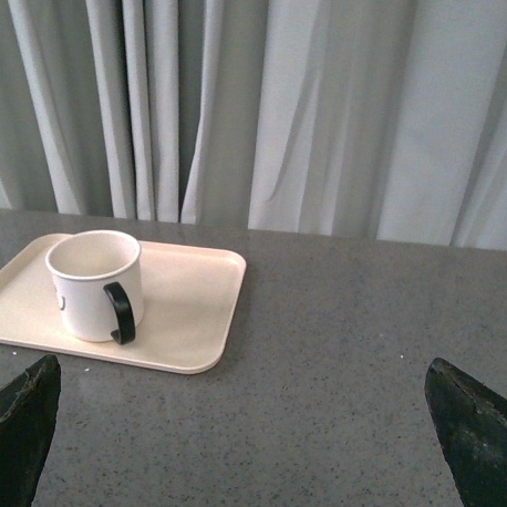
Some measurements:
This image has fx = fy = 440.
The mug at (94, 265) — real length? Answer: 12.1 cm
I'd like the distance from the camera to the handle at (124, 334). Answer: 42.6 cm
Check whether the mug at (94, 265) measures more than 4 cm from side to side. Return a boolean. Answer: true
